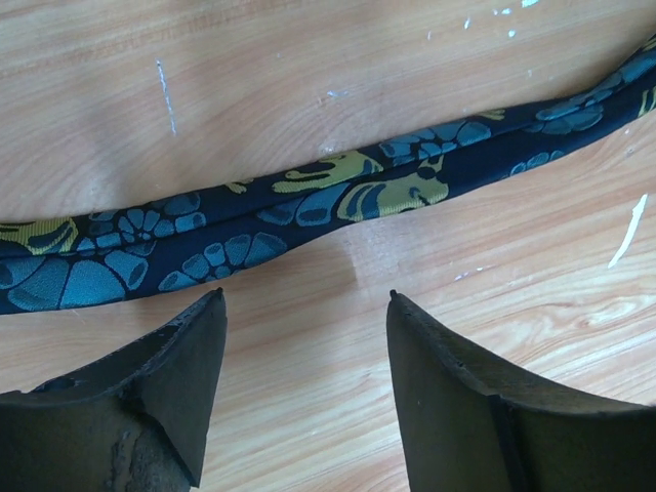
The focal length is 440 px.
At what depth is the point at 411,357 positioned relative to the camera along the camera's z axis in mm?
113

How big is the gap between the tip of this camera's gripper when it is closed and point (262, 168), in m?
0.048

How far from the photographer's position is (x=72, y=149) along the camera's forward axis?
0.438ft

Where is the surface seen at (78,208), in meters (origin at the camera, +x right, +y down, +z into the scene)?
(-0.080, -0.012, 0.138)

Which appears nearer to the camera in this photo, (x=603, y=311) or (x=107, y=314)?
(x=107, y=314)

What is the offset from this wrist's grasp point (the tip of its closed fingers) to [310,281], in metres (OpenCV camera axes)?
(0.001, -0.006, 0.015)

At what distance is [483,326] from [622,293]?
71 mm

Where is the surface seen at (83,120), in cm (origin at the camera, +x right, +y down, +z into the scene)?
(-7.5, -3.9, 13.3)

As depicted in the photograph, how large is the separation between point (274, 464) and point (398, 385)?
0.272ft

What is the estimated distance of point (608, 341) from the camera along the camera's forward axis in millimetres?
209

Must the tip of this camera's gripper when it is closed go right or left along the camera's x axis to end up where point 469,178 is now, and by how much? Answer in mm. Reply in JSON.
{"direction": "right", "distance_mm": 52}

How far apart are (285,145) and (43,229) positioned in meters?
0.080

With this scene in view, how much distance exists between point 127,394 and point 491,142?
0.131 metres

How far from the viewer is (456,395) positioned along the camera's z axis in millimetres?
82

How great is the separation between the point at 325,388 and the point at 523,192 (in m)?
0.111

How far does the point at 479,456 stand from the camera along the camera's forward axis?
71 millimetres

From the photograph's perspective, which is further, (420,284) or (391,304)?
(420,284)

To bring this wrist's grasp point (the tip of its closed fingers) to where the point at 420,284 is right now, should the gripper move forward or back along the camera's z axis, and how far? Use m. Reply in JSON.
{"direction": "forward", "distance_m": 0.028}

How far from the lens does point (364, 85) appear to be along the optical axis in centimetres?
15.2

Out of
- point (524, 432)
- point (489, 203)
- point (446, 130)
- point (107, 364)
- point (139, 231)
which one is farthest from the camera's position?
point (489, 203)

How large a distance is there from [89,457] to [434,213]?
142 millimetres

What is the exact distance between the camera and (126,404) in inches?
2.57

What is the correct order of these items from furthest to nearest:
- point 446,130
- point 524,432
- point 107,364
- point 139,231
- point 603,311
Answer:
point 603,311, point 446,130, point 139,231, point 107,364, point 524,432

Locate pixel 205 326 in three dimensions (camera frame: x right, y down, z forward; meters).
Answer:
(-0.033, 0.021, 0.116)

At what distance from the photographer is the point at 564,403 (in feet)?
0.213

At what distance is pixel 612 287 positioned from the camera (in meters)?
0.202
